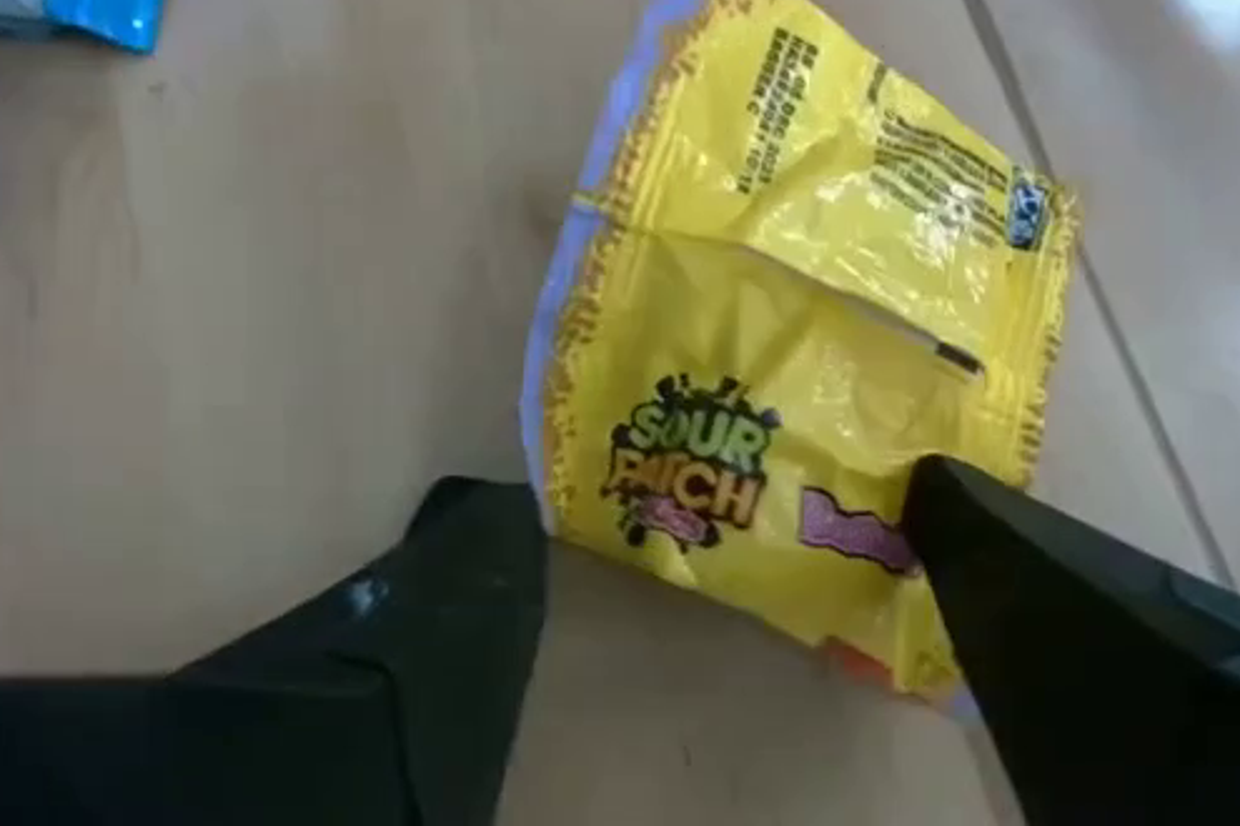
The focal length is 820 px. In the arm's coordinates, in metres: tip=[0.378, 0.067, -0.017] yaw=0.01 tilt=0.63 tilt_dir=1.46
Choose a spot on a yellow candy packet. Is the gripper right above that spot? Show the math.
Yellow candy packet: at (797, 321)
Spot straight below the gripper: (758, 509)
Gap right in the image: about 0.000 m
Gap up in the image: about 0.018 m
Image right, in the arm's axes = (cos(yaw), sin(yaw)) = (cos(0.01), sin(0.01)) = (1.000, 0.010)
Image up, in the arm's axes = (-sin(yaw), cos(yaw)) = (-0.010, 1.000)
Move = gap right * image right + gap up * image up = 0.000 * (1.000, 0.010) + 0.018 * (-0.010, 1.000) = (0.000, 0.018) m
New position = tip + move = (0.378, 0.067) + (0.000, 0.018) = (0.378, 0.085) m
Distance to move = sqrt(0.000^2 + 0.018^2) = 0.018 m
Lined up (within 0.02 m)? 0.018 < 0.02, so yes
